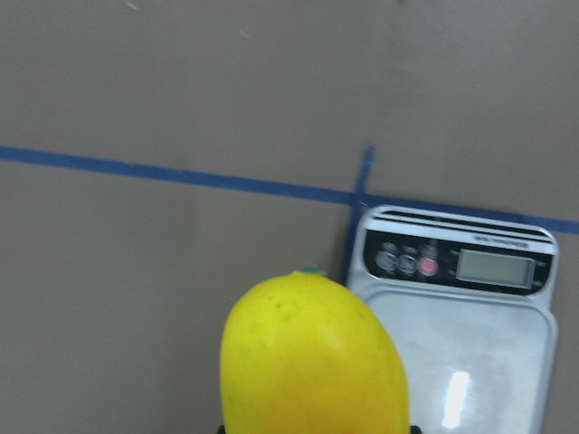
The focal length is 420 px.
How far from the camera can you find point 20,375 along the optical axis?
295 millimetres

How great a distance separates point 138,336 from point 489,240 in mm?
257

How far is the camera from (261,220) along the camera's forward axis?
29.9 cm

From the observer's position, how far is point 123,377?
30.3cm

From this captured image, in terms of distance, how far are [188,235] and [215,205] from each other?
2.8cm

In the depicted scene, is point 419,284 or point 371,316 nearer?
point 371,316

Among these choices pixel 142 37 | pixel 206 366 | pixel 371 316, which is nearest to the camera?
pixel 371 316

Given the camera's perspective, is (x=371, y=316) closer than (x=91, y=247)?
Yes

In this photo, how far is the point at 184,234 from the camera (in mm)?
296

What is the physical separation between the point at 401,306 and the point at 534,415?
0.136m

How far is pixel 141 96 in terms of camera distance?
0.939 feet

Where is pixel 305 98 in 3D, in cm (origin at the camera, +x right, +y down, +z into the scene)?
(1.1, -8.5, 29.5)

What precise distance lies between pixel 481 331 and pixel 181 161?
245 millimetres

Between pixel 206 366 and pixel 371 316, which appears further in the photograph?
pixel 206 366

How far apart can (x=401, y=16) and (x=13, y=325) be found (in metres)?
0.347

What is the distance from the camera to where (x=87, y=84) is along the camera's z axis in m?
0.283

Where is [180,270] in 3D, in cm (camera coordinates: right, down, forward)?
(-7.7, 3.7, 29.7)

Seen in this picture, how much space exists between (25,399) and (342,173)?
0.278 metres

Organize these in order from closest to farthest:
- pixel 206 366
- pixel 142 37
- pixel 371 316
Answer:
1. pixel 371 316
2. pixel 142 37
3. pixel 206 366

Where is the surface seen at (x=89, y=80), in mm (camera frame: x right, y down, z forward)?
(-135, -94, 283)

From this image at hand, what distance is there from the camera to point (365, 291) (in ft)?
0.958

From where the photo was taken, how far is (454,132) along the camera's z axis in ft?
1.000

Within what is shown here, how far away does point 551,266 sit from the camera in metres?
0.299
